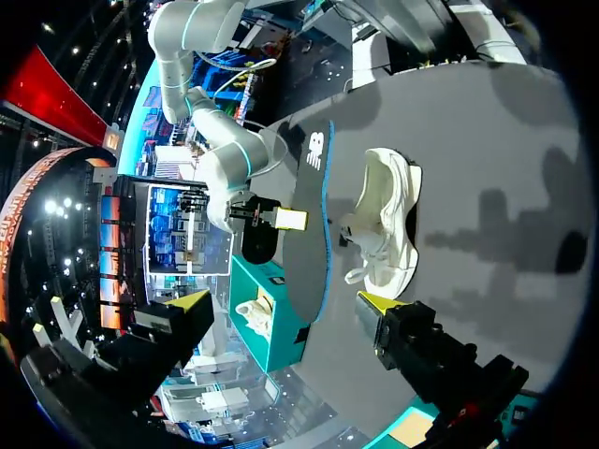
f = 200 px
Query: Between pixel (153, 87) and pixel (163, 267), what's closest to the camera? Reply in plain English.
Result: That would be pixel (153, 87).
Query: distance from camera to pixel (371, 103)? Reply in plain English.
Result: I'd estimate 41.8 cm.
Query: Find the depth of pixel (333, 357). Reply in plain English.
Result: Maybe 46.6 cm.
